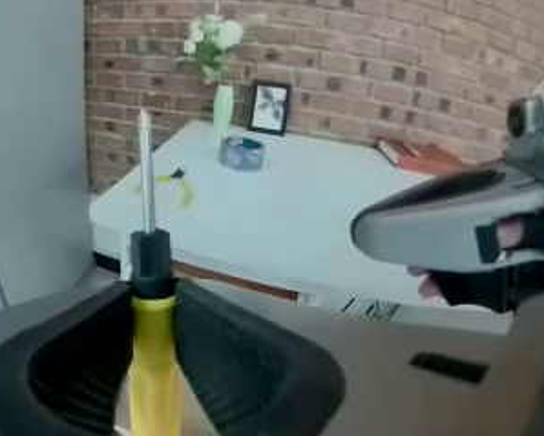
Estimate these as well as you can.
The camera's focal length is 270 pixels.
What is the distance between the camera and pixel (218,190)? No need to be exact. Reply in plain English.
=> The camera sees pixel (218,190) at a depth of 45 centimetres.
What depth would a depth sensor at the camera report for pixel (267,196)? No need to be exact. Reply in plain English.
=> Measured from the camera, pixel (267,196) is 48 centimetres away.
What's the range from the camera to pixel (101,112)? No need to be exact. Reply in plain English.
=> The z-distance from the camera to pixel (101,112) is 79 centimetres.
